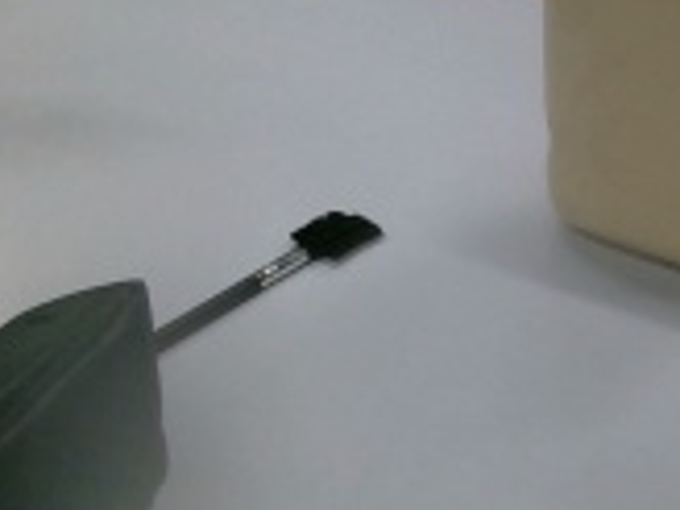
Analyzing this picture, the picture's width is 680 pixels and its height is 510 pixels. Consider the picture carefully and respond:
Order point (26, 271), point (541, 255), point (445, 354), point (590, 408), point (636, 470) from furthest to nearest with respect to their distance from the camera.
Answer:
1. point (26, 271)
2. point (541, 255)
3. point (445, 354)
4. point (590, 408)
5. point (636, 470)

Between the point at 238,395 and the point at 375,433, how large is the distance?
0.04m

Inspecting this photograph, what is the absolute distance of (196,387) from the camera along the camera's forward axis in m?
0.27

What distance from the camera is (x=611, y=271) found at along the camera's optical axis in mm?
292

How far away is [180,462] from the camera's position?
250 millimetres

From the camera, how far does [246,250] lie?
1.088 ft

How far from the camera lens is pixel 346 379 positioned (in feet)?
0.88

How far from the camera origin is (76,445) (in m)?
0.08

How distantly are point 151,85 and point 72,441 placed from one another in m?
0.41

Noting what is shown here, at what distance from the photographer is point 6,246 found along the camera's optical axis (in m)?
0.36

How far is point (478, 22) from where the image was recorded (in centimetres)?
50.2

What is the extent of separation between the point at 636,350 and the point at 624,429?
3.3 cm

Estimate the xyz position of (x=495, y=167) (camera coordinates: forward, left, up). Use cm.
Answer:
(36.1, -6.4, 3.5)

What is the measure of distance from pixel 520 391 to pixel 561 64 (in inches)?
4.05

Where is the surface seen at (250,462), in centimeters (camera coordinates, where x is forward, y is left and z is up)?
(24.5, 2.2, -5.5)

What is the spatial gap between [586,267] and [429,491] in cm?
10.7

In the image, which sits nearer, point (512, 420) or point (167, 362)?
point (512, 420)

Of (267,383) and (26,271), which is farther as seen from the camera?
(26,271)

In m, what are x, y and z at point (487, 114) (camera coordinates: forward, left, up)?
(0.403, -0.067, 0.064)

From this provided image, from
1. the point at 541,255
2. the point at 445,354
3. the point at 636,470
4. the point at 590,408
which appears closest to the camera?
the point at 636,470

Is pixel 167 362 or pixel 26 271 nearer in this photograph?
pixel 167 362

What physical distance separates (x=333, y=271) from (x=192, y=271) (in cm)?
4.9

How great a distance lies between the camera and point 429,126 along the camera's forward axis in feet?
1.31
